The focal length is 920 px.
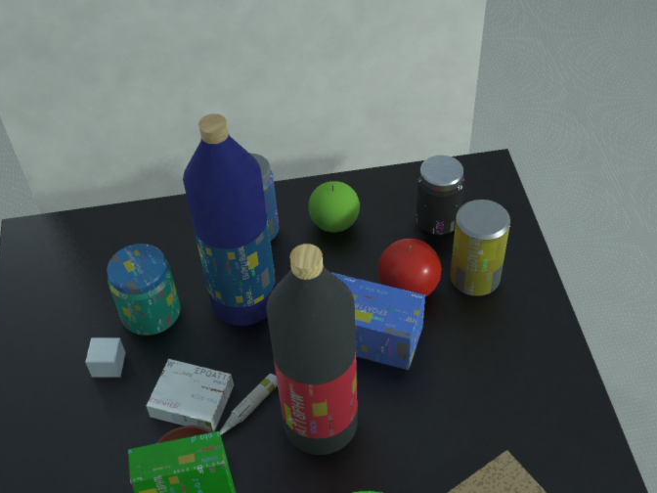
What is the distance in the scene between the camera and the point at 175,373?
1110mm

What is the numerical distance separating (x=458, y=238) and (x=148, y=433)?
443 millimetres

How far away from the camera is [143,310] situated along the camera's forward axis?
113.3cm

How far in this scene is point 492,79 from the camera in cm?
258.8

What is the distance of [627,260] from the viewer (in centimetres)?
215.9

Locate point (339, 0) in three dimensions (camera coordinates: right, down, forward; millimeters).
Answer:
(17, -366, 1369)

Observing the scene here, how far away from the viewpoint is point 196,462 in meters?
0.854

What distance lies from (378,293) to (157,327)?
0.285 metres

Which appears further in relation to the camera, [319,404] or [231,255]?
[231,255]

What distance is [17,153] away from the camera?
1.495 meters

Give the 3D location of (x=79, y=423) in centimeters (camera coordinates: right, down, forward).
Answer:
(-29.8, 21.2, 110.3)

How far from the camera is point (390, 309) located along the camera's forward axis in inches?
43.62

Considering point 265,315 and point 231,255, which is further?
point 265,315

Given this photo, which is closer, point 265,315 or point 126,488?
point 126,488

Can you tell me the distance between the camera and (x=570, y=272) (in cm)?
214.3

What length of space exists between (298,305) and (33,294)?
1.677ft

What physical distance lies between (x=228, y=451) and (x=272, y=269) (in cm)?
23.0
